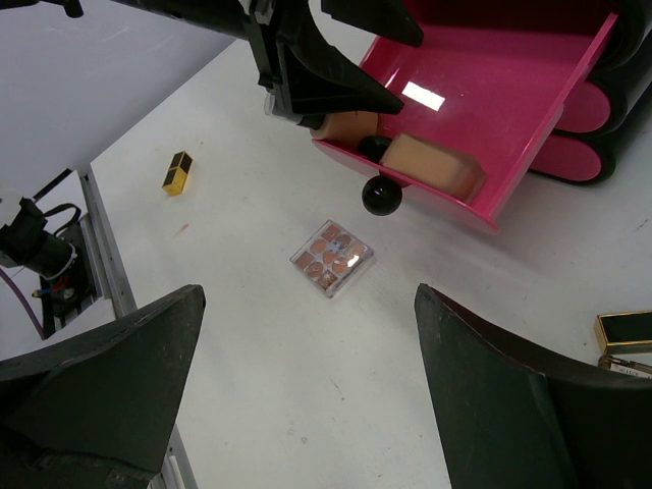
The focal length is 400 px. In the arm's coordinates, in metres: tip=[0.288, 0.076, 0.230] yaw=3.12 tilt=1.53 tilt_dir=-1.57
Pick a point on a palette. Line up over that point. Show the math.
Palette: pixel (333, 254)
Going straight down, the gripper lands at: (424, 424)
Offset right in the picture: about -0.072 m
Offset up in the picture: about 0.176 m
Picture right, in the arm's axes = (cos(yaw), sin(yaw)) = (cos(3.12), sin(3.12)) = (-1.000, 0.022)
Picture up, in the arm's axes = (-sin(yaw), cos(yaw)) = (-0.022, -1.000)
Move = offset right * picture right + offset up * picture up = -0.072 * (-1.000, 0.022) + 0.176 * (-0.022, -1.000) = (0.068, -0.178) m
Goal = tip + move = (0.288, 0.076) + (0.068, -0.178) = (0.356, -0.102) m
Length of the move = sqrt(0.068^2 + (-0.178)^2) = 0.191 m
Lined up before moving (within 0.02 m)? 0.191 >= 0.02, so no
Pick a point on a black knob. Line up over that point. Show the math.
Black knob: pixel (381, 193)
Going straight down, the gripper lands at: (424, 424)
Offset right in the picture: about 0.011 m (as if seen from straight overhead; perspective puts the point's pixel left of the landing spot)
Offset up in the picture: about 0.133 m
Picture right, in the arm's axes = (cos(yaw), sin(yaw)) = (cos(3.12), sin(3.12)) = (-1.000, 0.022)
Picture up, in the arm's axes = (-sin(yaw), cos(yaw)) = (-0.022, -1.000)
Move = offset right * picture right + offset up * picture up = 0.011 * (-1.000, 0.022) + 0.133 * (-0.022, -1.000) = (-0.014, -0.133) m
Goal = tip + move = (0.288, 0.076) + (-0.014, -0.133) = (0.274, -0.057) m
Length of the move = sqrt((-0.014)^2 + (-0.133)^2) = 0.134 m
Lined up before moving (within 0.02 m)? 0.134 >= 0.02, so no
